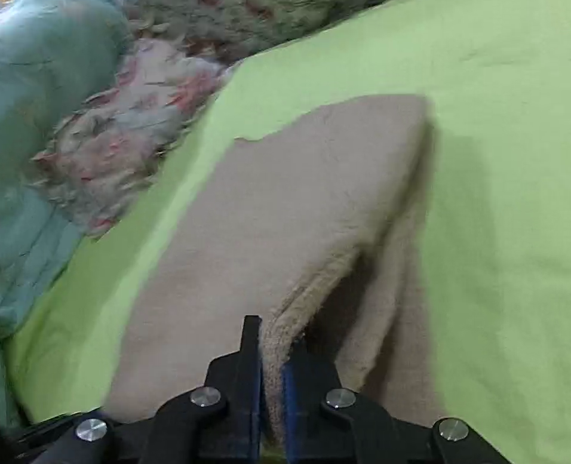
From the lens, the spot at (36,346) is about 48.9 cm away.
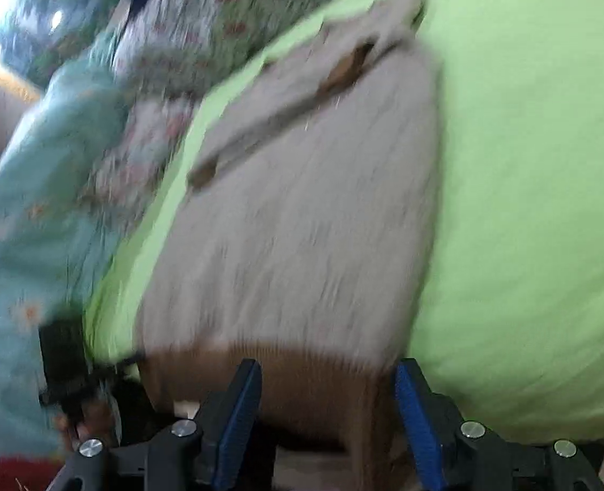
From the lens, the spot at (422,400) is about 8.4 cm away.
